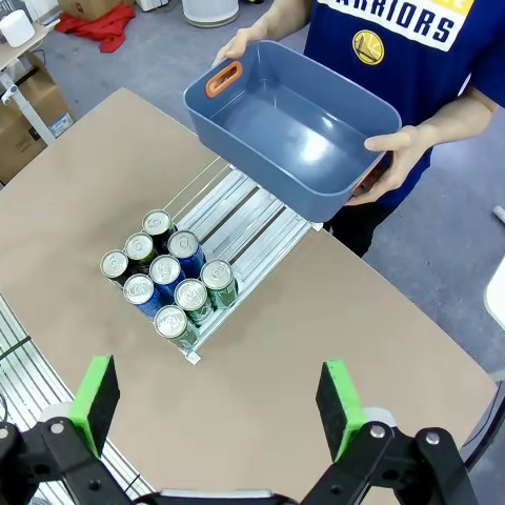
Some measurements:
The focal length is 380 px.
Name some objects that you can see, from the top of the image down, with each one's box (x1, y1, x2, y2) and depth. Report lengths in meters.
- red cloth: [56, 4, 135, 53]; 2.342 m
- silver metal rack: [165, 158, 322, 364]; 0.783 m
- black soda can: [142, 209, 178, 254]; 0.667 m
- blue soda can: [167, 230, 206, 279]; 0.629 m
- black soda can: [100, 249, 132, 287]; 0.650 m
- blue soda can: [149, 255, 185, 303]; 0.616 m
- green soda can: [201, 260, 238, 309]; 0.600 m
- blue soda can: [123, 274, 167, 319]; 0.609 m
- green soda can: [175, 279, 214, 326]; 0.595 m
- green soda can: [155, 305, 199, 351]; 0.584 m

